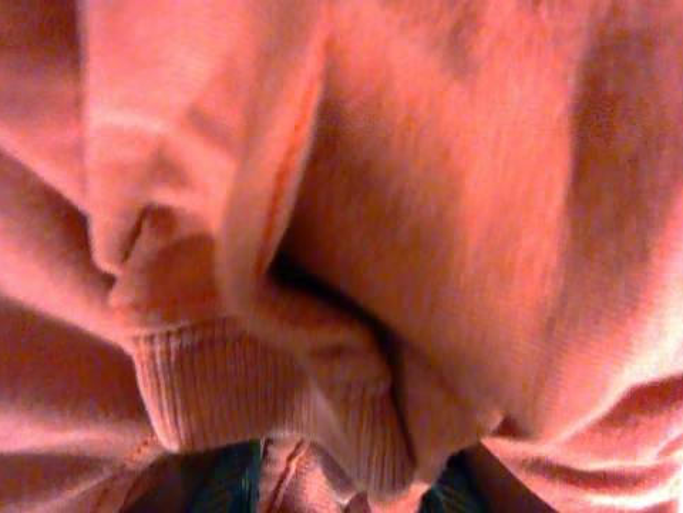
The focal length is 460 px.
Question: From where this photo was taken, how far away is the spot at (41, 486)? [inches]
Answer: 3.9 in

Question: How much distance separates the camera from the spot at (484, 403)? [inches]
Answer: 3.3 in

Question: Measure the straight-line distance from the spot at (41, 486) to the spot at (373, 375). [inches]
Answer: 3.1 in

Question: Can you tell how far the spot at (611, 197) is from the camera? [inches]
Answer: 3.1 in

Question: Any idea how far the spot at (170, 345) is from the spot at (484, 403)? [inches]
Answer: 2.2 in

